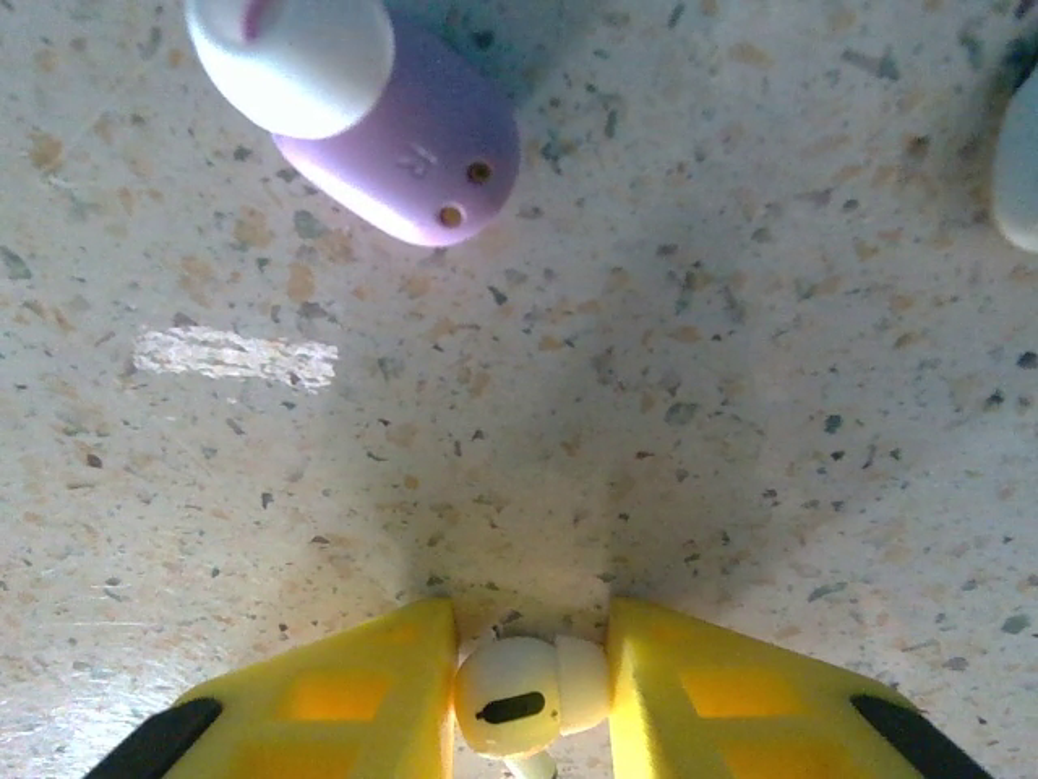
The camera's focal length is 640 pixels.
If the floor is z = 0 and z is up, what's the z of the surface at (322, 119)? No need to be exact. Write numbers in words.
two centimetres
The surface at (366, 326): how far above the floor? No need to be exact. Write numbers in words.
zero centimetres
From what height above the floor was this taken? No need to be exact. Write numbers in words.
six centimetres
